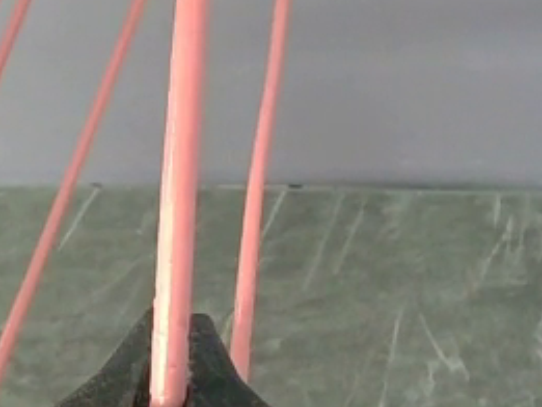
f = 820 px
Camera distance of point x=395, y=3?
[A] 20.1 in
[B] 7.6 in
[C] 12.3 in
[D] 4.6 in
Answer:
[A] 20.1 in
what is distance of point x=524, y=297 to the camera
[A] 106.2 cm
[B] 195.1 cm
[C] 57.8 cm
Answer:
[C] 57.8 cm
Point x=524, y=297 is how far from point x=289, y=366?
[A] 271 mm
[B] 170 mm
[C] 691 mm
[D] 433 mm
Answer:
[B] 170 mm
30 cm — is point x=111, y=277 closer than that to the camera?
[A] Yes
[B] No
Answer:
[B] No
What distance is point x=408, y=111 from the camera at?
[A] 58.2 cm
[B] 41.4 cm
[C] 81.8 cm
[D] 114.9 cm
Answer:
[A] 58.2 cm
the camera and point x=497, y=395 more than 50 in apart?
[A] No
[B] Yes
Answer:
[A] No
